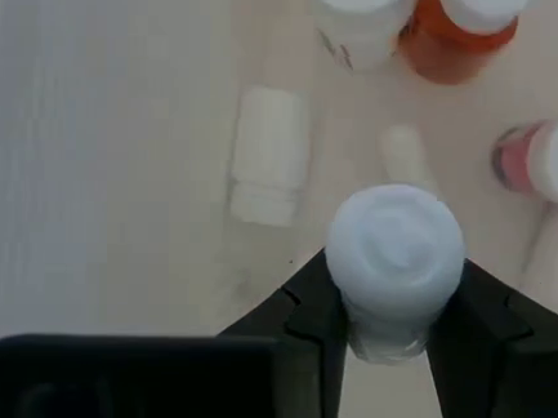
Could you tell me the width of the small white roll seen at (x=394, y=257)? 0.025 m
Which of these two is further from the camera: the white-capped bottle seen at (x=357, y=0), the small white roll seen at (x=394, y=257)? The white-capped bottle
